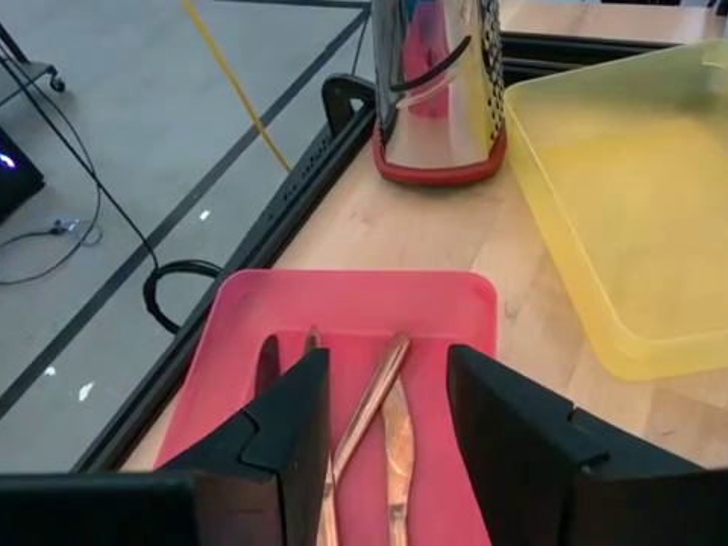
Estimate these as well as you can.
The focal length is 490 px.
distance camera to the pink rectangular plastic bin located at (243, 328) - 0.37 m
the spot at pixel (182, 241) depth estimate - 1.74 m
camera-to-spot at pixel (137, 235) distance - 1.81 m
